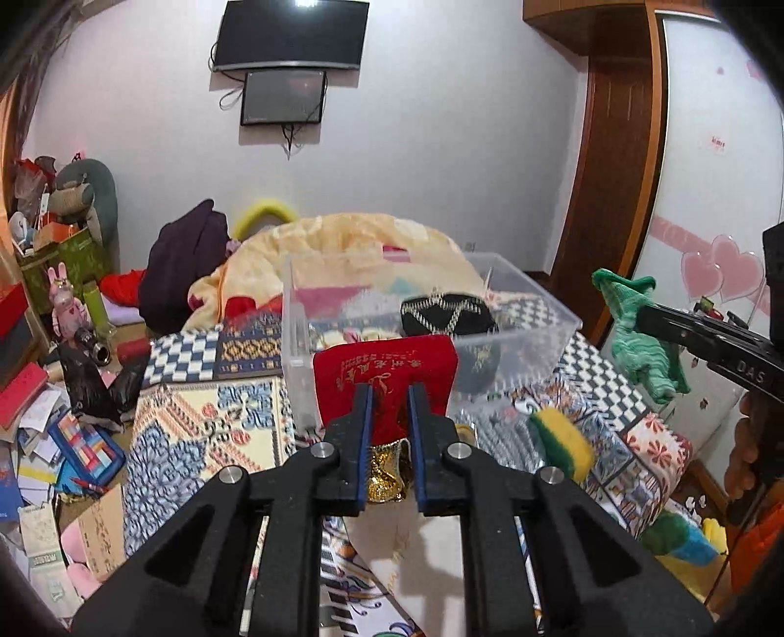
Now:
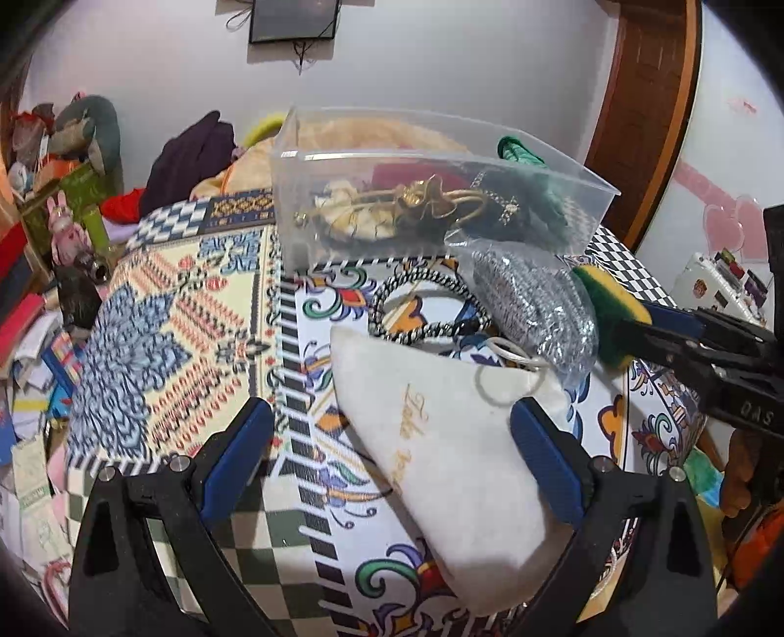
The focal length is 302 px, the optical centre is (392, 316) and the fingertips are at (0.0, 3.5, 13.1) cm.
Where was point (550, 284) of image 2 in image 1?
[509, 435]
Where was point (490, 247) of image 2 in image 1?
[462, 411]
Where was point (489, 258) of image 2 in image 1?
[461, 420]
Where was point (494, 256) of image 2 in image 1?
[465, 418]
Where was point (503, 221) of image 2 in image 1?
[476, 369]
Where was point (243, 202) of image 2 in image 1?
[249, 346]
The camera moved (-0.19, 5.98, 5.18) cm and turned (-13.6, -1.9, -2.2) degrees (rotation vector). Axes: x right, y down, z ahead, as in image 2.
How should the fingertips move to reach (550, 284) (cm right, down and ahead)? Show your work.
Match in image 1: (509, 435)
Lens distortion: too large to triangulate
Estimated depth ~ 14.5 cm
Right of the camera ~ 8.4 cm
Down from the camera ~ -1.7 cm
Offset = (right, down, depth) - fingertips = (8.4, -1.7, 14.5) - (0.0, 3.5, 13.1) = (8.4, -5.2, 1.4) cm
Is that point where the fingertips would close? no
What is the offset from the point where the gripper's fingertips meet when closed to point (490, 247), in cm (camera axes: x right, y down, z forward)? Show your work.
Match in image 1: (462, 411)
Lens distortion: too large to triangulate
Estimated depth ~ 16.2 cm
Right of the camera ~ 5.6 cm
Down from the camera ~ -3.9 cm
Offset = (right, down, depth) - fingertips = (5.6, -3.9, 16.2) - (0.0, 3.5, 13.1) = (5.6, -7.4, 3.1) cm
Is that point where the fingertips would close? no
